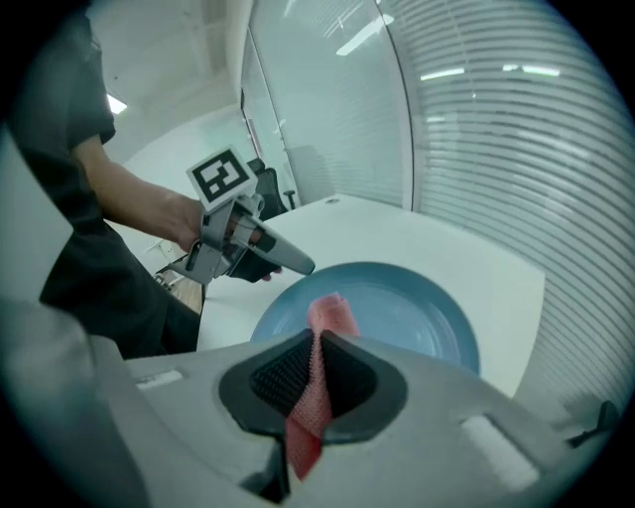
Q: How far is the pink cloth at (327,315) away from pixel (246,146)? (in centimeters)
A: 305.7 cm
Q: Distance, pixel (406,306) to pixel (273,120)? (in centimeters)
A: 155.7 cm
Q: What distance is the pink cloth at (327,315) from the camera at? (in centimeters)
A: 11.7 cm
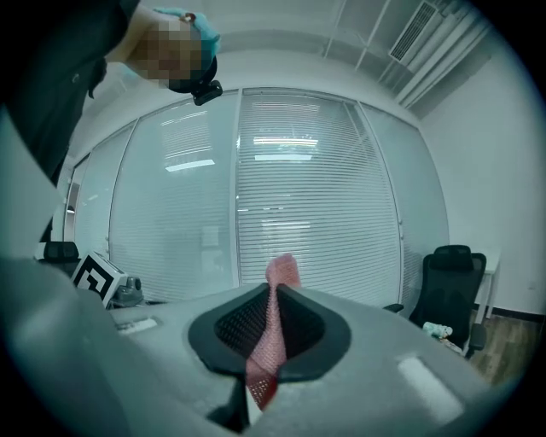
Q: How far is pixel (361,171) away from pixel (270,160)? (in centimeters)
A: 61.8 cm
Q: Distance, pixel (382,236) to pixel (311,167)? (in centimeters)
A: 64.0 cm
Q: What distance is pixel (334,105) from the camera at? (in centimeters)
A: 86.0 cm
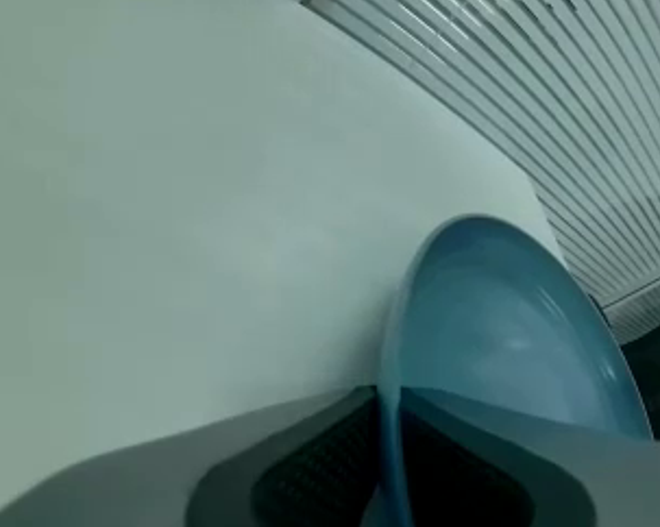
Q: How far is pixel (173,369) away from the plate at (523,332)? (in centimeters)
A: 19.1 cm
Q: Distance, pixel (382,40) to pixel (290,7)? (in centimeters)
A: 12.5 cm
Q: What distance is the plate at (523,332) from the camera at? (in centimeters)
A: 18.5 cm
